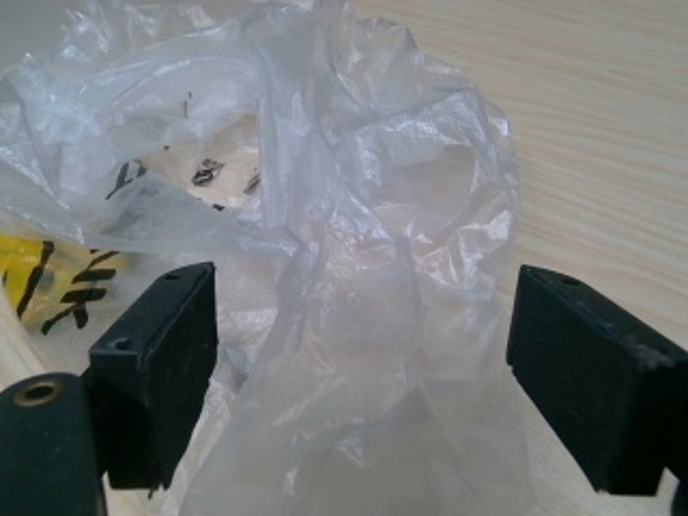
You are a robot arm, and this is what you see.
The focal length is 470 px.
Question: Tell me the distance between the camera and point 545,338.
Answer: approximately 8.8 centimetres

Question: Estimate depth: point 476,190.
Answer: approximately 18.8 centimetres

Question: Please report the distance between the lens and point 117,52.
Answer: approximately 26.7 centimetres

Question: the depth at point 138,78?
Answer: approximately 24.4 centimetres

Question: Camera distance of point 643,56?
Answer: approximately 32.2 centimetres

